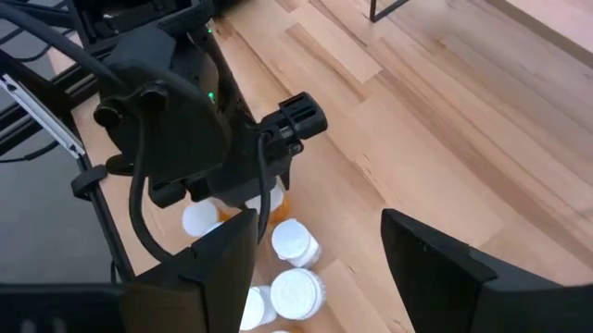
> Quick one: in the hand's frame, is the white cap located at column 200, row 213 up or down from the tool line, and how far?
12.0 centimeters down
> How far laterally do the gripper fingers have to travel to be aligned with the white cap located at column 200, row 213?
12.3 centimeters to the left
